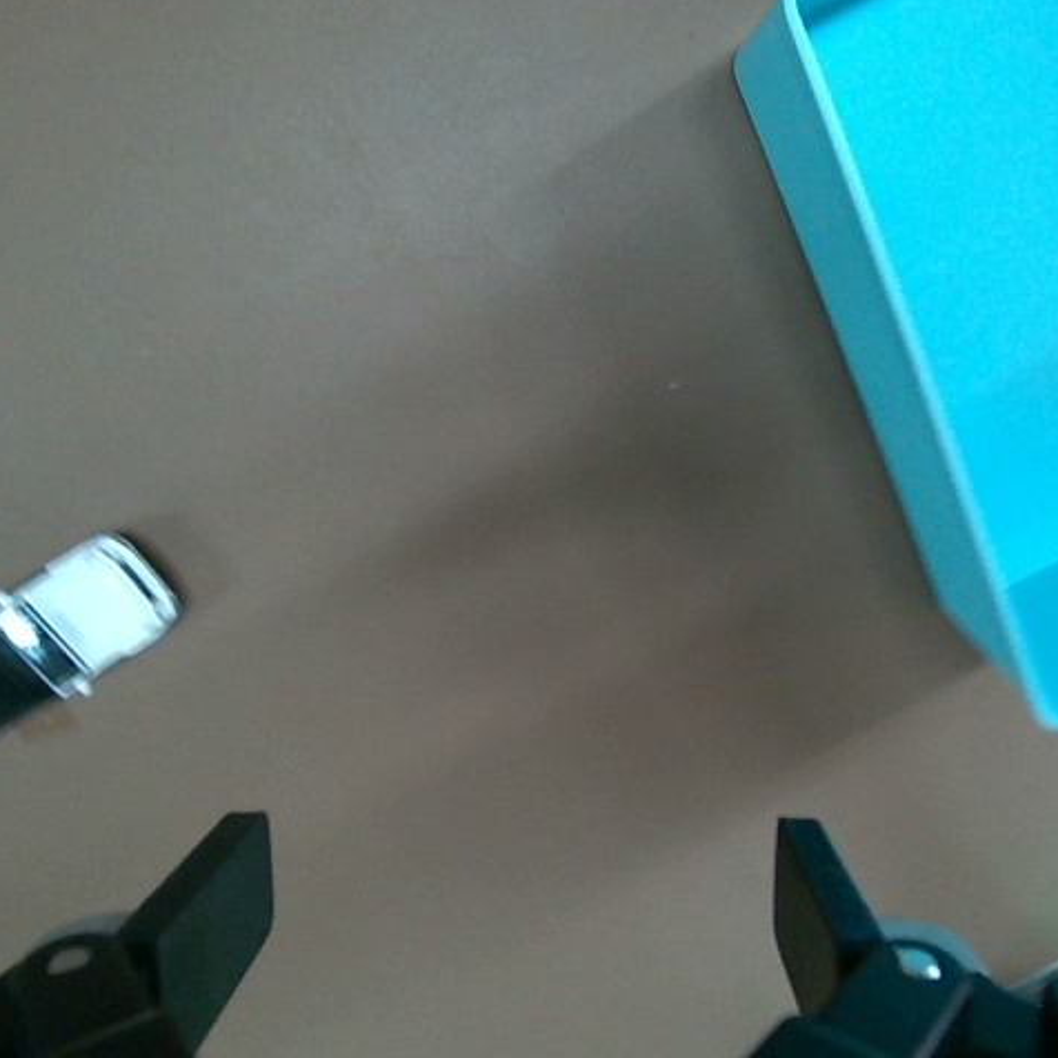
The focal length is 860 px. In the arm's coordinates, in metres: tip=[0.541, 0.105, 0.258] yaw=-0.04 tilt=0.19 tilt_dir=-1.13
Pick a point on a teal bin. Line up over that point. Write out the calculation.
Teal bin: at (1034, 192)
Where the gripper would land: (511, 500)
Offset right in the picture ≈ 0.247 m
Offset up in the picture ≈ 0.140 m
Picture right, in the arm's axes = (cos(yaw), sin(yaw)) = (cos(-0.04), sin(-0.04)) = (0.999, -0.040)
Picture up, in the arm's axes = (-sin(yaw), cos(yaw)) = (0.040, 0.999)
Move = offset right × picture right + offset up × picture up = 0.247 × (0.999, -0.040) + 0.140 × (0.040, 0.999) = (0.252, 0.130) m
Goal = tip + move = (0.541, 0.105) + (0.252, 0.130) = (0.793, 0.235) m
Length of the move = √(0.252² + 0.130²) = 0.284 m
Lined up before the move (within 0.02 m)? 0.284 ≥ 0.02, so no
